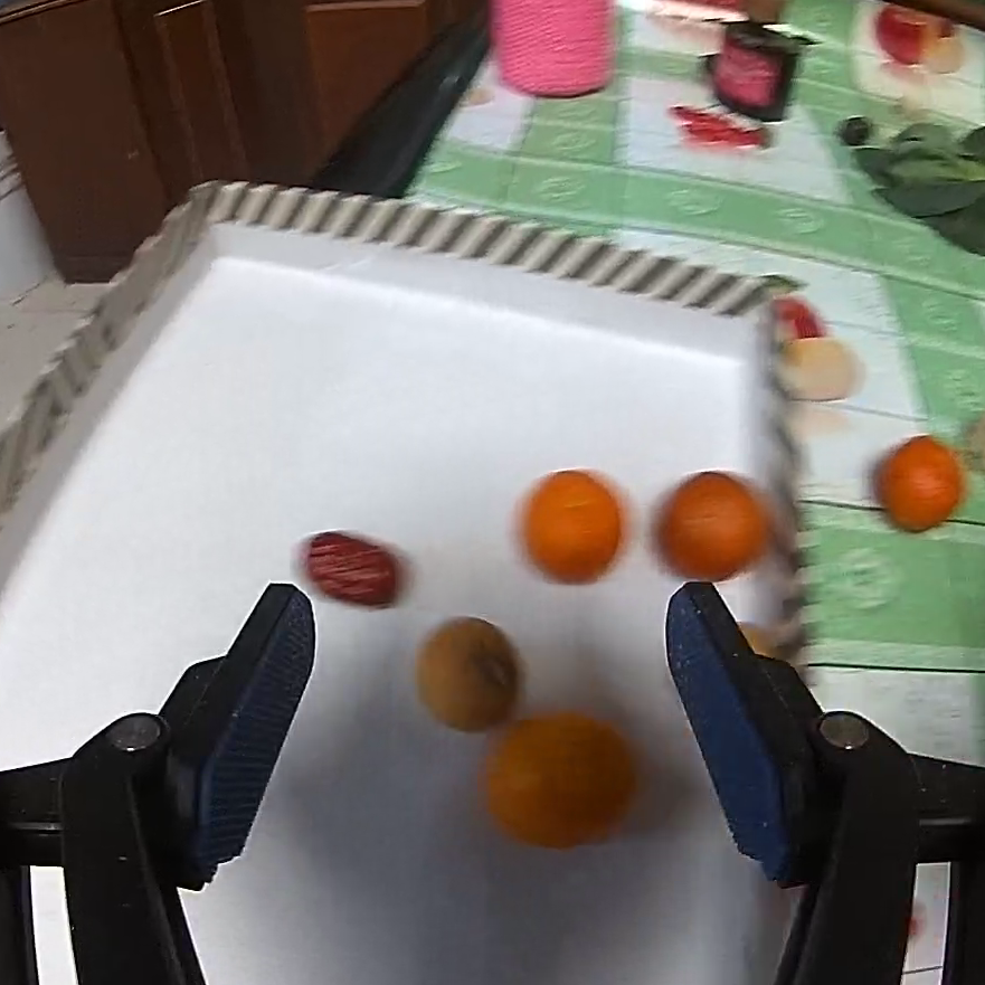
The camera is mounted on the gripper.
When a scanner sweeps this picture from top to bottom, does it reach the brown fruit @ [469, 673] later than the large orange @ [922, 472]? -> yes
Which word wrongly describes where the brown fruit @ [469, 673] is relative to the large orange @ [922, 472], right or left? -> right
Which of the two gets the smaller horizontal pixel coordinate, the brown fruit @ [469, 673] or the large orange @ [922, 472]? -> the brown fruit
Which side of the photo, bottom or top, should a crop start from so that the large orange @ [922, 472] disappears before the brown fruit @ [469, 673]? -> top
